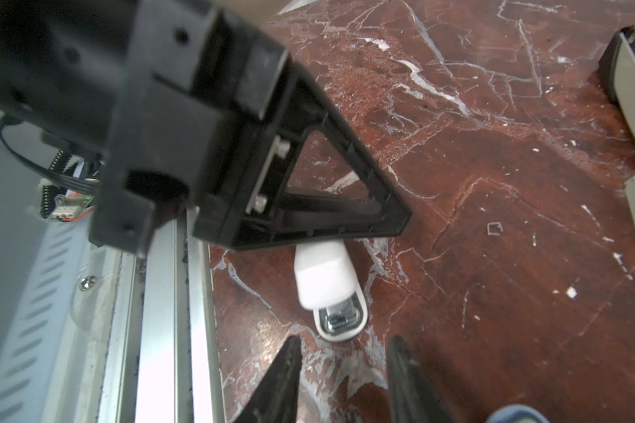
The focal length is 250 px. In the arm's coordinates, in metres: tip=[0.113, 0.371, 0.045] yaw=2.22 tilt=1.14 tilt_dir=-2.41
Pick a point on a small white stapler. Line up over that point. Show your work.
Small white stapler: pixel (327, 283)
Where the gripper would land: (350, 362)
Error right in the picture ≈ -0.006 m
Error up in the picture ≈ 0.026 m
Picture right, in the arm's axes = (cos(yaw), sin(yaw)) = (cos(2.22), sin(2.22)) = (-0.605, 0.797)
Picture up, in the arm's axes = (-sin(yaw), cos(yaw)) = (-0.797, -0.605)
Move = error right × picture right + error up × picture up = -0.006 × (-0.605, 0.797) + 0.026 × (-0.797, -0.605) = (-0.017, -0.021) m
Goal = tip + move = (0.113, 0.371) + (-0.017, -0.021) = (0.096, 0.350) m
Length of the move = √((-0.017)² + (-0.021)²) = 0.027 m
Lined up already (within 0.02 m)? 0.027 ≥ 0.02, so no
